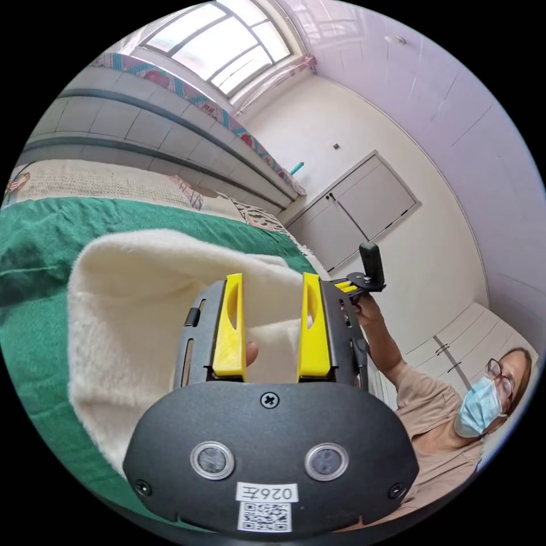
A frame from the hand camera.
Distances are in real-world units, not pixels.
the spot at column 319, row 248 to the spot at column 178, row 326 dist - 2.838 m
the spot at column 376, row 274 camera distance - 0.328 m
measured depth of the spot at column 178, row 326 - 0.240 m
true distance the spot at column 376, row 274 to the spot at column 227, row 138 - 1.368 m
